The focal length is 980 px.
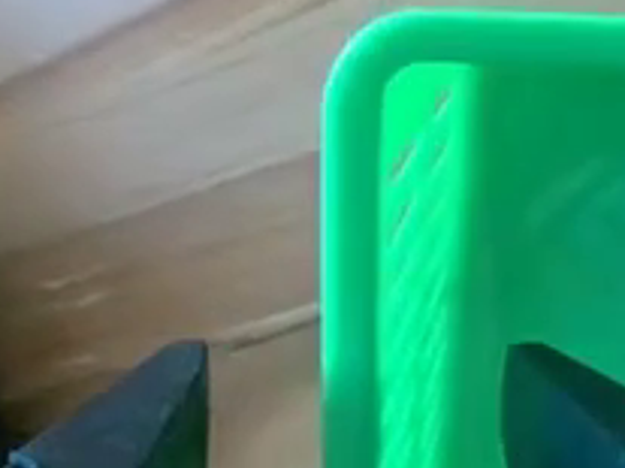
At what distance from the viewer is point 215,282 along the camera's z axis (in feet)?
0.559

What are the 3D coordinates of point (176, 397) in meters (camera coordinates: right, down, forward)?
(-0.012, 0.015, 0.088)

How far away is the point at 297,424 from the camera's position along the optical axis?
0.591 feet

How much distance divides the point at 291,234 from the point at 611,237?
0.051 m

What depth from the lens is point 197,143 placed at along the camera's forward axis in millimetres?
160

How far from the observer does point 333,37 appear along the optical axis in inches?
5.89

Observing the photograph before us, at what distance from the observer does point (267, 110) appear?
15.6 centimetres

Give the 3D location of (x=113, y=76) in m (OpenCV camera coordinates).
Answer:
(-0.033, -0.026, 0.158)

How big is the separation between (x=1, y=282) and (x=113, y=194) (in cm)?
3.0

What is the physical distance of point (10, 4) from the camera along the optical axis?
0.509 feet

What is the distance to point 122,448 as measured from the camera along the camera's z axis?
7.7 cm

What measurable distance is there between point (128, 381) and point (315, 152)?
0.073 meters

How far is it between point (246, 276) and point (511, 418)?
0.074 metres

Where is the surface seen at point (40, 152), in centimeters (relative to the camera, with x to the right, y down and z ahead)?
(-4.6, -1.4, 16.5)

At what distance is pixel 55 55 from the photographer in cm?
15.8

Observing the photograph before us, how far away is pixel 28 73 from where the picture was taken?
160 millimetres
